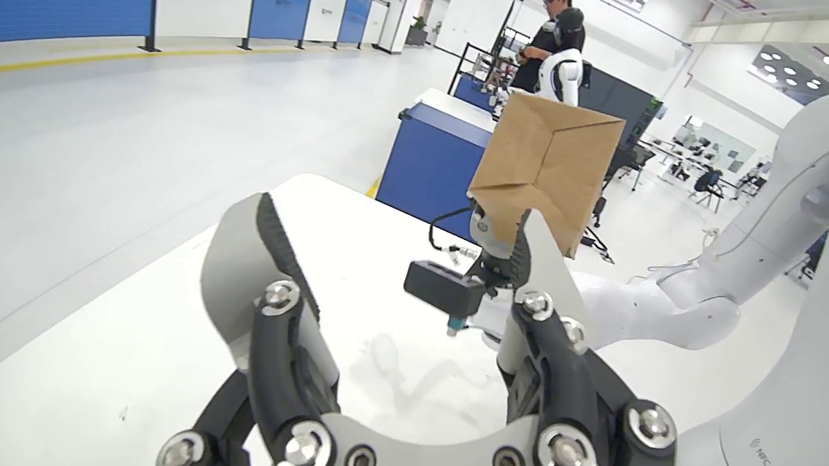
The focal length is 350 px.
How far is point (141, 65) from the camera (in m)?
2.691
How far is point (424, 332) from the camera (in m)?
0.562
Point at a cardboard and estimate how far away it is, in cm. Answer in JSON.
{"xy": [548, 154], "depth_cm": 24.0}
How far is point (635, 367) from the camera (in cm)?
203.3
